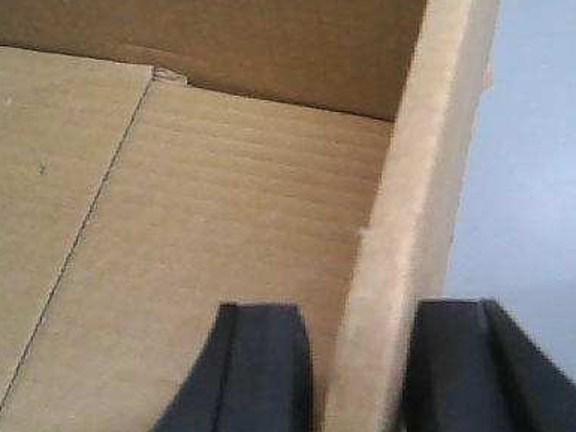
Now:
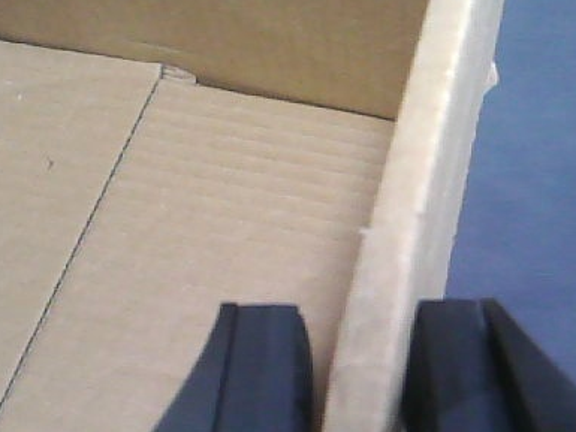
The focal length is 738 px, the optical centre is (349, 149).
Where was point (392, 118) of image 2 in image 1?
[390, 119]
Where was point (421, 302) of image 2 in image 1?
on the gripper
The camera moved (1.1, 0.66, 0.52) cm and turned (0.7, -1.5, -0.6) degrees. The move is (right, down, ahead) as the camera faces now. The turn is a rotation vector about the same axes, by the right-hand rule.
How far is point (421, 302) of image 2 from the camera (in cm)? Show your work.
In image 1: it moves with the camera, so can't triangulate
Depth by eye ≈ 10.5 cm
